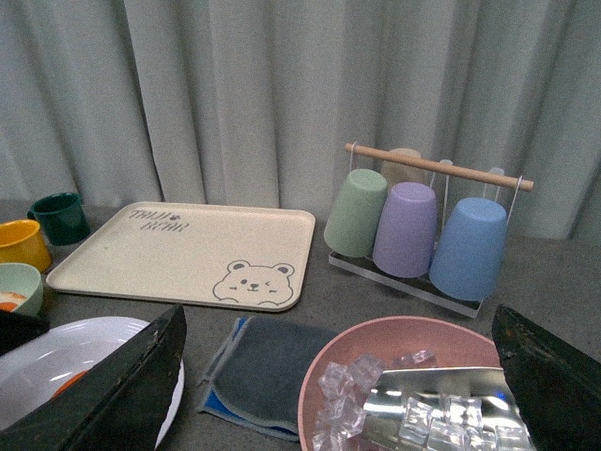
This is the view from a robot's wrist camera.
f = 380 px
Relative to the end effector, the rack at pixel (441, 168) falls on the right.
